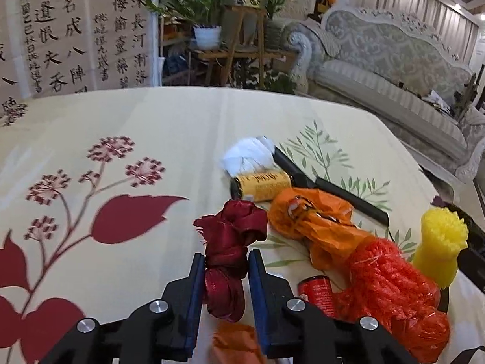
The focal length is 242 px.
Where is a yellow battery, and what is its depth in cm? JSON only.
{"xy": [263, 183], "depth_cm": 19.9}
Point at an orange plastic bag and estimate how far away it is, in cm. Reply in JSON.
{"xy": [310, 212], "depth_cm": 15.8}
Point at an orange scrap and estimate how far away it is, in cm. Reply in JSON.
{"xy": [242, 361], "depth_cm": 11.2}
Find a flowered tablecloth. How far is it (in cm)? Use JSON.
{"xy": [85, 156], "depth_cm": 24.0}
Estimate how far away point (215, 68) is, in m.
1.381
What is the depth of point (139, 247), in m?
0.172
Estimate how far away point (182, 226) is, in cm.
19.0
